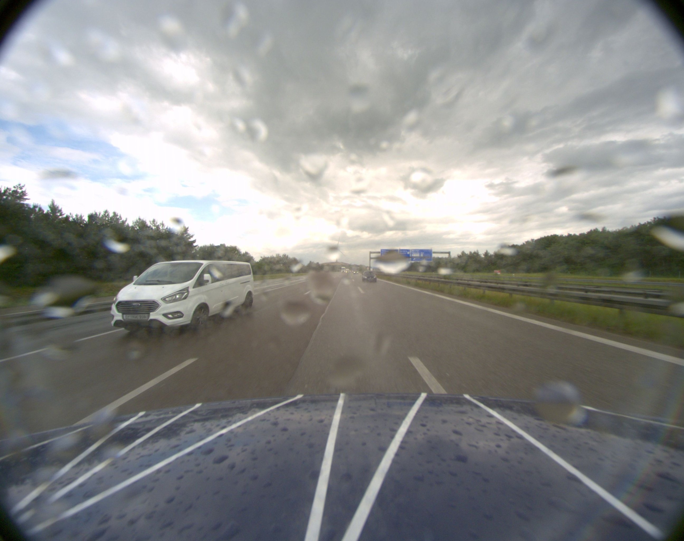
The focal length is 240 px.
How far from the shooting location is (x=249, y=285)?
1019 cm

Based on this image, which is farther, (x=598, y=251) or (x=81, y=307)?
(x=598, y=251)

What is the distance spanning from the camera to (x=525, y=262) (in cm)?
7816

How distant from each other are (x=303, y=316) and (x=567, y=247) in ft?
302

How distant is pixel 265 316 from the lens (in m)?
8.92

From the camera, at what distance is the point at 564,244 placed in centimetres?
7204

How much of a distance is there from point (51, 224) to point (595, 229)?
102701 mm

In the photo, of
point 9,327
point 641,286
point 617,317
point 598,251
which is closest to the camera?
point 617,317

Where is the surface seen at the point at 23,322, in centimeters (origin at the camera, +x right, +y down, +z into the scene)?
(-1186, 182, 889)

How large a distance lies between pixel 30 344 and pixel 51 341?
14.6 inches

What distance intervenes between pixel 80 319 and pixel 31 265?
18470 millimetres

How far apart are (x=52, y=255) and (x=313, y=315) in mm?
26278

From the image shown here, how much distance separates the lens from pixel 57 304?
47.4 ft

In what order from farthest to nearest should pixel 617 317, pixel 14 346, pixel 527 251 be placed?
pixel 527 251
pixel 617 317
pixel 14 346

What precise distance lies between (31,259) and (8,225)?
12.1 feet

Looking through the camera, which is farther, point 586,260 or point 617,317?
point 586,260

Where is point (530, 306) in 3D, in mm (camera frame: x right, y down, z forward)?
(6655, 1170, 8549)

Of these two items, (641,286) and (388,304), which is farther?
(641,286)

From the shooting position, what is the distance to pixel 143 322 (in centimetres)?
587

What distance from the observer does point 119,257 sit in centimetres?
2728

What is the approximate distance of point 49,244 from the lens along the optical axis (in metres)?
20.7

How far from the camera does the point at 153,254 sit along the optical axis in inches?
1244

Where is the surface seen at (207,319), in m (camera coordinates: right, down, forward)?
(-3.95, 1.33, 6.96)
